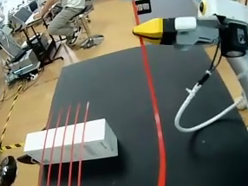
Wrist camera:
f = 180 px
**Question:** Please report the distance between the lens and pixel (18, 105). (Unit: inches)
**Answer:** 87.5in

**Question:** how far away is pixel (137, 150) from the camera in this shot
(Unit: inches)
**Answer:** 20.2in

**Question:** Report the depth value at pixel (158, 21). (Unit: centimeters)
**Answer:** 26.7cm

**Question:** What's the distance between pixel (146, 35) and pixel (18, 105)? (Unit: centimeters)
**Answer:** 245.9cm

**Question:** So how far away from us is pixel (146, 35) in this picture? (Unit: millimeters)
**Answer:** 277mm

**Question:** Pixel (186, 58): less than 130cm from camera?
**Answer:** yep

